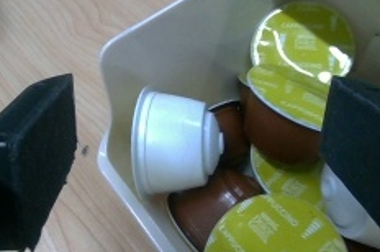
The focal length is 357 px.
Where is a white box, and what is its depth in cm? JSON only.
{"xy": [177, 50], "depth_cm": 17.2}
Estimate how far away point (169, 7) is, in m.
0.154
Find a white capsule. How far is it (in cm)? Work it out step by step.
Position in the image: (172, 139)
Edge pixels: (177, 96), (177, 190)
Apparent span = 190 − 96 = 94 px
Physical span ≈ 4.3 cm
Distance = focal length × physical span / apparent span = 357 × 4.3 / 94 = 16.3 cm
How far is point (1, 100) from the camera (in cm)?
28.0
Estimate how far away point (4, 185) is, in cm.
6.5
